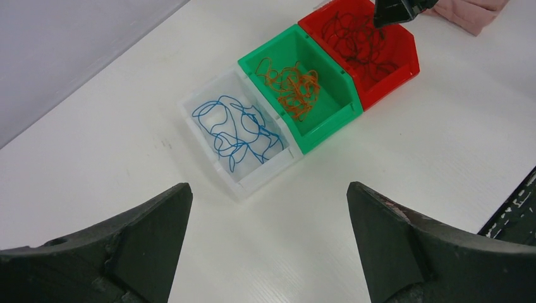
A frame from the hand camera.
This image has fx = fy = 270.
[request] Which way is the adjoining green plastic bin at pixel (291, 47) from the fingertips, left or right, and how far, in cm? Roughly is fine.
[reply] 4 right
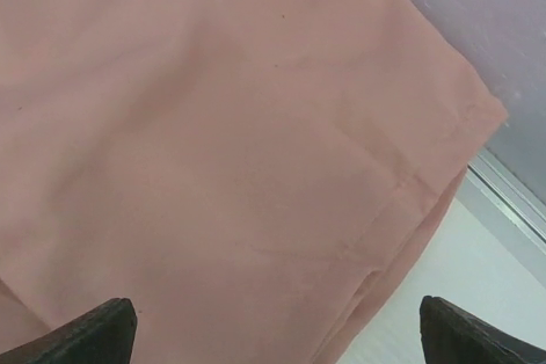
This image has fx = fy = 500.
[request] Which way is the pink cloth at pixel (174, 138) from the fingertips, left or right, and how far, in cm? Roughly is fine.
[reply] 5 left
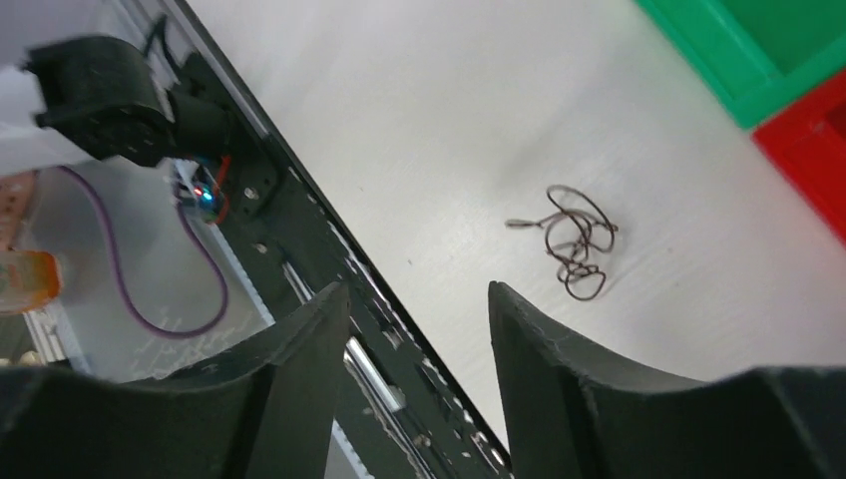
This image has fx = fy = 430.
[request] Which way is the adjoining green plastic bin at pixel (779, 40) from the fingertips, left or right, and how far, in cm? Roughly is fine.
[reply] 19 right
